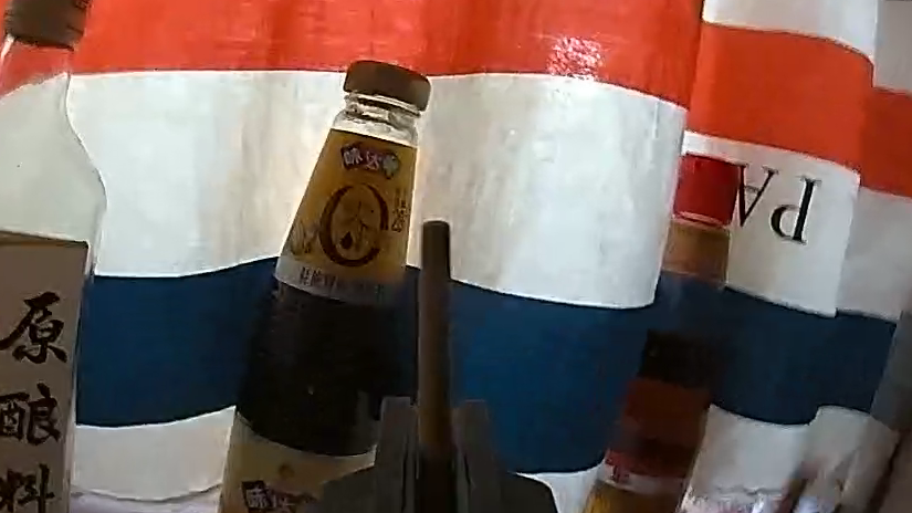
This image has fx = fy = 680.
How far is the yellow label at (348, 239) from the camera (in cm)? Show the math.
Real size ≈ 6.1 cm
Opposite edges: (334, 298), (374, 138)
Size in the image = sqrt((374 - 334)^2 + (298 - 138)^2) = 165 px
Distance from the camera = focal length * real size / size in the image = 680 * 6.1 / 165 = 25.1 cm
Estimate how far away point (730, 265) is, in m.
0.34
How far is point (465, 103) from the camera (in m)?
0.25
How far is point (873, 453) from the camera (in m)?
0.34
